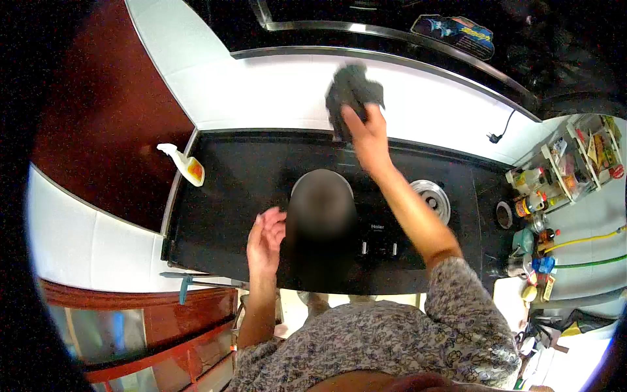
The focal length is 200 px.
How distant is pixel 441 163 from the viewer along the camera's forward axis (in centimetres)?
82.2

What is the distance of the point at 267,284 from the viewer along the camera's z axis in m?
0.34

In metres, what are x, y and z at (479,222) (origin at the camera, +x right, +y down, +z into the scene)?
(0.660, 0.101, 0.748)

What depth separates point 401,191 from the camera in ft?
1.03

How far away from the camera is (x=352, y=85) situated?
27.1 centimetres

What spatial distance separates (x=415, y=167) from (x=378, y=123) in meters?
0.66

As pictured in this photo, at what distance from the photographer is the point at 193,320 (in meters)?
0.66

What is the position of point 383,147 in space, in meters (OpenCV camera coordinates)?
(0.072, -0.081, 0.294)

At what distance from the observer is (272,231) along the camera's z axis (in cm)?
41.6

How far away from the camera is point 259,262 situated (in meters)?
0.34

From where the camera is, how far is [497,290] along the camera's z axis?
0.61 meters

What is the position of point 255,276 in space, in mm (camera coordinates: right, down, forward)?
(-153, 144, 339)

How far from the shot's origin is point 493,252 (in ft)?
2.27
